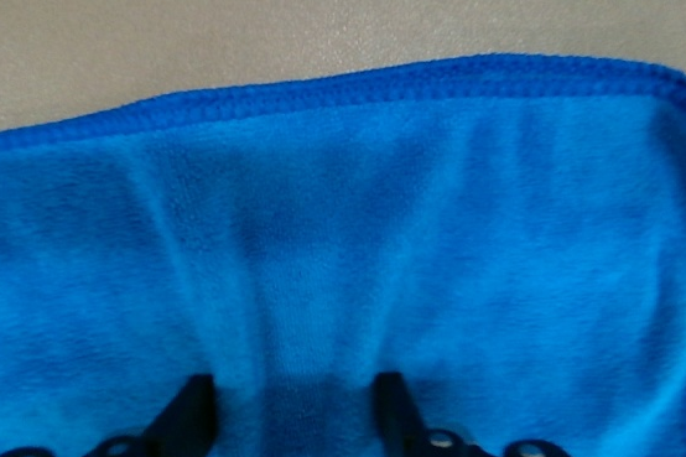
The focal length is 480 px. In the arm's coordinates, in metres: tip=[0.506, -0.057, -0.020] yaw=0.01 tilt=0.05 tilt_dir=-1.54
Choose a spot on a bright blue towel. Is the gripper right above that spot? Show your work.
Bright blue towel: pixel (488, 227)
Going straight down, the gripper lands at: (295, 394)
Offset right in the image ≈ 0.059 m
Offset up in the image ≈ 0.060 m
Image right, in the arm's axes = (cos(yaw), sin(yaw)) = (cos(0.01), sin(0.01)) = (1.000, 0.010)
Image up, in the arm's axes = (-sin(yaw), cos(yaw)) = (-0.010, 1.000)
Move = offset right * image right + offset up * image up = 0.059 * (1.000, 0.010) + 0.060 * (-0.010, 1.000) = (0.058, 0.061) m
New position = tip + move = (0.506, -0.057) + (0.058, 0.061) = (0.564, 0.004) m
Length of the move = sqrt(0.058^2 + 0.061^2) = 0.084 m
Lined up (within 0.02 m)? 0.084 >= 0.02, so no
